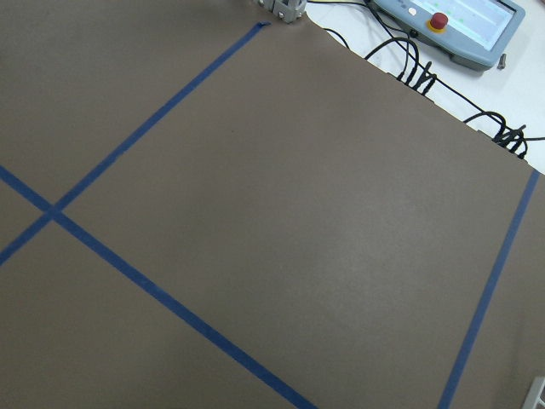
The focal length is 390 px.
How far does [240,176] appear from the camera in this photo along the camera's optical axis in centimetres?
42.0

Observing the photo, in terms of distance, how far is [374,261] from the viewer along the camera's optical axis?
406 millimetres

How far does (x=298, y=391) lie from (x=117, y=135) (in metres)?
0.307

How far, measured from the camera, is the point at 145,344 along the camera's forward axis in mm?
332

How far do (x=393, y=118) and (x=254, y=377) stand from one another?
346 millimetres

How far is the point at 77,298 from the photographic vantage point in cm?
33.8

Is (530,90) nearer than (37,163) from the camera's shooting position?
No

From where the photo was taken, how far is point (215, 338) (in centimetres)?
34.5

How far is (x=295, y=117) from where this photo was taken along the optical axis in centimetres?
46.8

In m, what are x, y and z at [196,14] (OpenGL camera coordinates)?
(-0.100, 0.244, -0.509)

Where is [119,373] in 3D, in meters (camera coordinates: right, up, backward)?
(-0.125, -0.138, -0.319)

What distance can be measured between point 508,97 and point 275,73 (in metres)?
0.476

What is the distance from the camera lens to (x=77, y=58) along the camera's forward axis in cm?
44.6

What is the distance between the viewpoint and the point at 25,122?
400 mm

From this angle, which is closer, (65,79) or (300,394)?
(300,394)

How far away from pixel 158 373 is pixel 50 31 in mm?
400

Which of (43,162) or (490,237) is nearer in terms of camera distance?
(43,162)

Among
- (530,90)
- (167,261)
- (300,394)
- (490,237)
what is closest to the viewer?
(300,394)

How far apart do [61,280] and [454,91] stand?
61.3 cm

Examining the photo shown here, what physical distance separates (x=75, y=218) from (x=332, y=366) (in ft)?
0.894

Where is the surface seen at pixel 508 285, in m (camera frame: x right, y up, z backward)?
(0.253, -0.088, -0.423)

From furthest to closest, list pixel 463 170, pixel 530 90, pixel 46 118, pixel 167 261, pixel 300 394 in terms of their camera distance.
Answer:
pixel 530 90 → pixel 463 170 → pixel 46 118 → pixel 167 261 → pixel 300 394

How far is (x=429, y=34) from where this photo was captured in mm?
706
